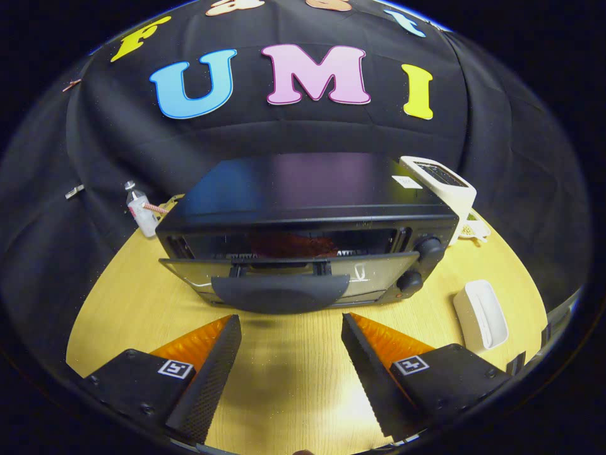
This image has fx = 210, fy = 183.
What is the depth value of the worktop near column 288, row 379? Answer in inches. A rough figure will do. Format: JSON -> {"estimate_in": 8}
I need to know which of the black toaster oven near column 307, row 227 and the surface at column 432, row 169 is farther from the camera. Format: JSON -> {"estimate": "surface at column 432, row 169"}
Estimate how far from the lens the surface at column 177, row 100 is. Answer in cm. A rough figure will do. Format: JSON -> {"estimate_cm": 52}
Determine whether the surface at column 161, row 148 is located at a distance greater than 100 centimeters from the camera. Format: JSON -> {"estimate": false}
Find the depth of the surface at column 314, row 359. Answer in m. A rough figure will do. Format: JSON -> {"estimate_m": 0.22}
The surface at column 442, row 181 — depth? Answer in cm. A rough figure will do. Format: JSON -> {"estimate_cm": 34}
